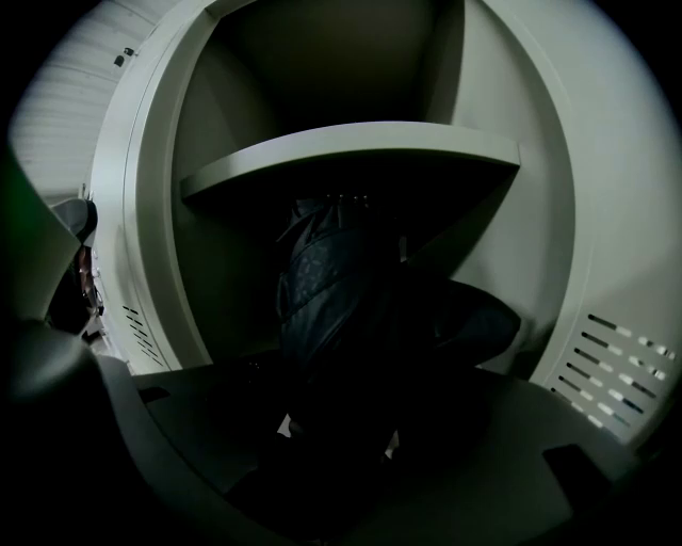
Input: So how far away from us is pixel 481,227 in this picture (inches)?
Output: 5.3
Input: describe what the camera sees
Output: A fisheye view into a pale grey cabinet with a shelf across it and a dark, shiny fabric-like bundle below the shelf, with dark gripper parts in the foreground.
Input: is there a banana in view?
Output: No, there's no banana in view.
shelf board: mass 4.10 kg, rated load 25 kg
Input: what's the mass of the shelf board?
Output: 4.10 kg
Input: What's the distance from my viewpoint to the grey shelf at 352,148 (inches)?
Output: 3.4
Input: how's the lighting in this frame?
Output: It's dim, with much of the lower half in deep shadow.
